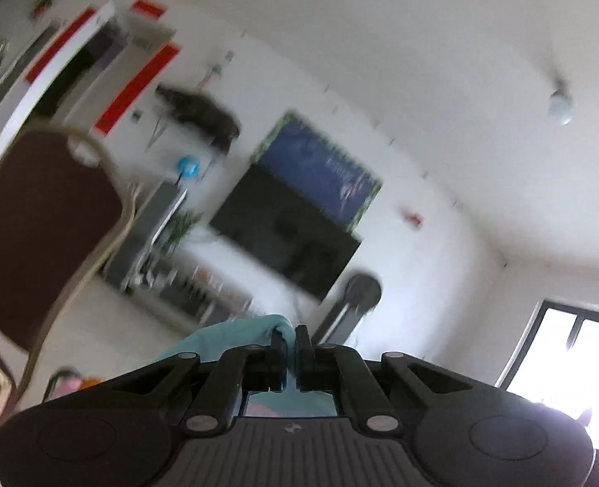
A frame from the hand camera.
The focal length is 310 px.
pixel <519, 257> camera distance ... 295cm.
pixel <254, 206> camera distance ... 258cm.
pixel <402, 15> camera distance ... 154cm.
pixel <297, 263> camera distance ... 265cm.
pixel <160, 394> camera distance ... 7cm.
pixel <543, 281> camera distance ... 257cm.
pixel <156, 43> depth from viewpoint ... 243cm.
